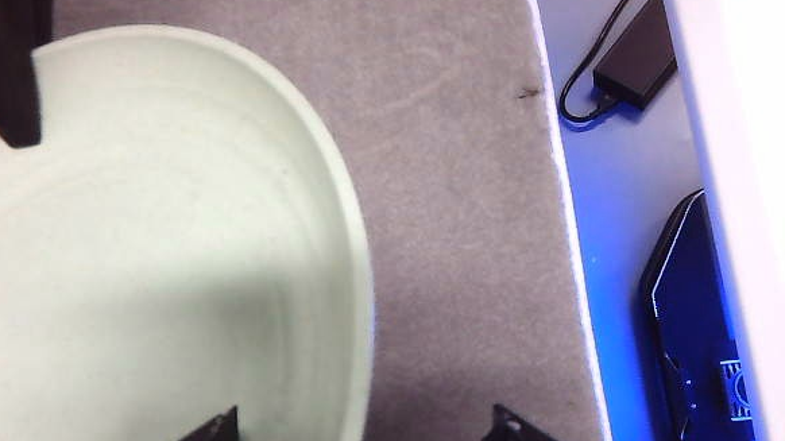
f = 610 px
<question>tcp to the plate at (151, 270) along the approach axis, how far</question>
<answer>51 mm</answer>
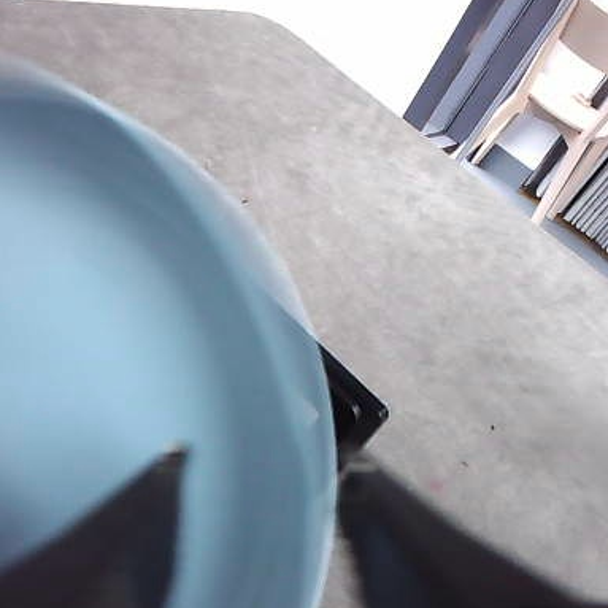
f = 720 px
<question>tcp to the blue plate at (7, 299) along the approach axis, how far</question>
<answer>37 mm</answer>
